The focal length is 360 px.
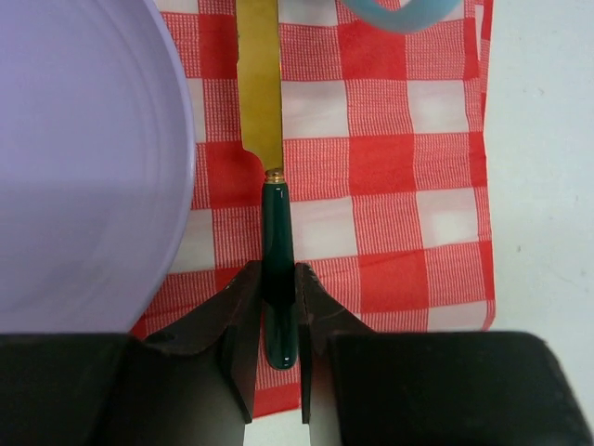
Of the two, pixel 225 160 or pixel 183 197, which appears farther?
pixel 225 160

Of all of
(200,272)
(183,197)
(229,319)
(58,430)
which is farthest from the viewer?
(200,272)

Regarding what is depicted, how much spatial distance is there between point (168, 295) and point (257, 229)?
47 millimetres

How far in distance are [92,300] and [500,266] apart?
0.22 meters

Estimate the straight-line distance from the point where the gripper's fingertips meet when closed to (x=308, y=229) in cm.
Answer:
2.5

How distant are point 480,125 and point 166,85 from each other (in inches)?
5.92

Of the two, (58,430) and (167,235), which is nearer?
(58,430)

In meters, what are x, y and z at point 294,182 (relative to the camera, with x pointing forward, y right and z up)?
(0.165, -0.002, 0.021)

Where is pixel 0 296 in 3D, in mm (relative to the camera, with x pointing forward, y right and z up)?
(140, -117, -27)

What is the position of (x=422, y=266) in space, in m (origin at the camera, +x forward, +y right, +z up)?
(0.174, 0.059, -0.018)

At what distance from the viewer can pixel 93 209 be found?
14.6cm

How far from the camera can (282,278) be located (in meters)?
0.14

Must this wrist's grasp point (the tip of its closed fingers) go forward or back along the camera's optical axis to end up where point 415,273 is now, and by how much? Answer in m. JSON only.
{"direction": "forward", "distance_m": 0.024}

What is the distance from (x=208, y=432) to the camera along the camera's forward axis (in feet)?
0.21

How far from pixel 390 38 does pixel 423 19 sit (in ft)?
0.23

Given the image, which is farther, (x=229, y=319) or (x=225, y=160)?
(x=225, y=160)

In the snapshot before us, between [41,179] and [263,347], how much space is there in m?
0.11

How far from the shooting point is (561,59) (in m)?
0.22

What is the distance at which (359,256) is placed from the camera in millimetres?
169

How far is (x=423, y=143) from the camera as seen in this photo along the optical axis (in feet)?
0.58

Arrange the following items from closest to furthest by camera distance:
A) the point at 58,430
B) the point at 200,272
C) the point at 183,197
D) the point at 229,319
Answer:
the point at 58,430
the point at 229,319
the point at 183,197
the point at 200,272

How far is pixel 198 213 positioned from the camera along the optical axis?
158mm

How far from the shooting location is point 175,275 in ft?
0.51

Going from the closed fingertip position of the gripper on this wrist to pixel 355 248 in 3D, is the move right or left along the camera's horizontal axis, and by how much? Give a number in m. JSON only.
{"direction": "right", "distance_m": 0.032}

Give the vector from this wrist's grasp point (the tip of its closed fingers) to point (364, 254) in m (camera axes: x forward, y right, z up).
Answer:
(0.020, 0.036, 0.004)

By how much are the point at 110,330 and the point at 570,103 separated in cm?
28.1

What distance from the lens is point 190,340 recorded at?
70mm
